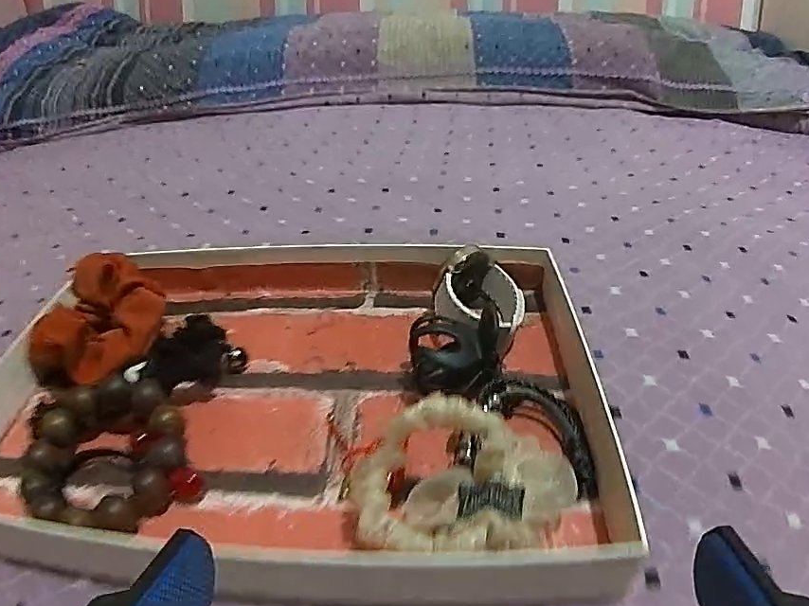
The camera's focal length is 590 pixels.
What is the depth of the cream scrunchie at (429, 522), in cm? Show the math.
True size ≈ 9.1 cm
Edges: (350, 475), (572, 469)
Size in pixels = √((572 - 350)² + (475 - 469)²) = 222 px
Depth = focal length · true size / size in pixels = 590 · 9.1 / 222 = 24.2 cm
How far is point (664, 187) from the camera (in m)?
0.591
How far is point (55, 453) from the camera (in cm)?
24.3
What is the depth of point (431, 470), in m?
0.267
